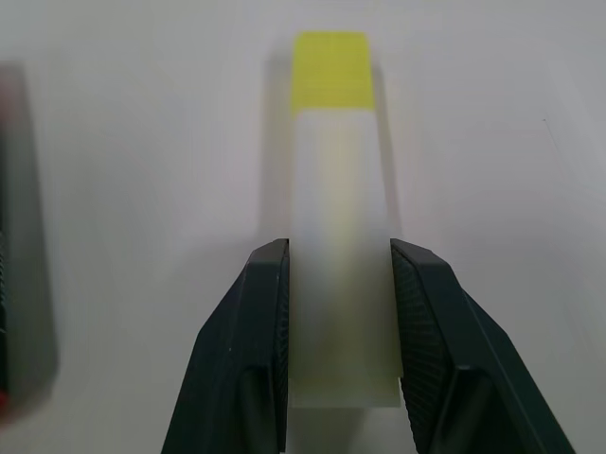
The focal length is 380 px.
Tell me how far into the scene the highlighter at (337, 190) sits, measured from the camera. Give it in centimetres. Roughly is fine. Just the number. 9
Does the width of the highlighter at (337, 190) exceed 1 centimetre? yep
